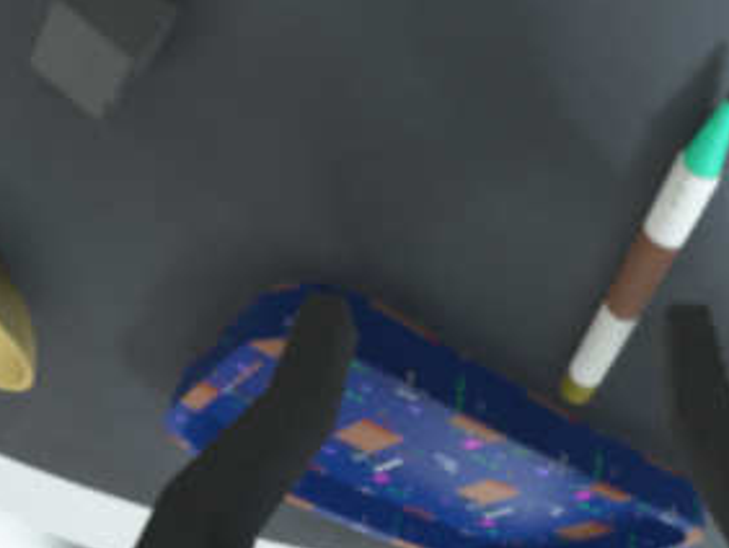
Compared to the block at column 102, row 34, how much farther from the lens is the surface at column 489, row 223? (in m) Tell me briefly. Answer: by 0.036 metres
Depth reading at the pen at column 655, row 249? (in m) Answer in a sentence. Answer: The pen at column 655, row 249 sits about 0.128 metres away.
Depth of the surface at column 192, row 127 from the viewer? (in m) Tell me briefly. Answer: Depth: 0.148 metres.
How far off is the surface at column 412, row 226 from whoever took this picture? (in m) Tell me briefly. Answer: Somewhere near 0.153 metres.
Give me the range from the camera to the tray at column 440, row 466. (in m) Tell me briefly. Answer: Roughly 0.244 metres from the viewpoint.
What's the camera depth reading for the surface at column 200, row 1? (in m) Answer in a sentence. Answer: The depth is 0.122 metres.
Say which is nearer to the lens: the surface at column 401, row 182 or the surface at column 443, row 526. Answer in a sentence. Answer: The surface at column 401, row 182 is closer.
Estimate the camera's range to the surface at column 158, row 326. (in m) Tell me briefly. Answer: Approximately 0.221 metres.
